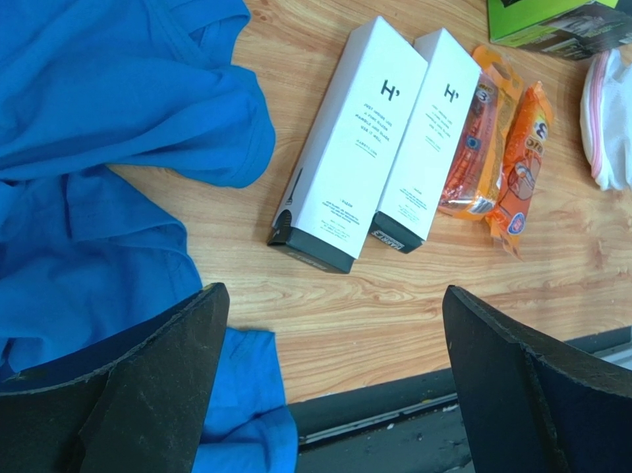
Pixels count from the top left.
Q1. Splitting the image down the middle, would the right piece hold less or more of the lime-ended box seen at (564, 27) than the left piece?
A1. more

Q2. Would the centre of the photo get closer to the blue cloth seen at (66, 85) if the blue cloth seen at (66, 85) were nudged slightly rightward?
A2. yes

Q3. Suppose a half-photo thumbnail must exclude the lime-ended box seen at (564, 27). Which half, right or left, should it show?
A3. left

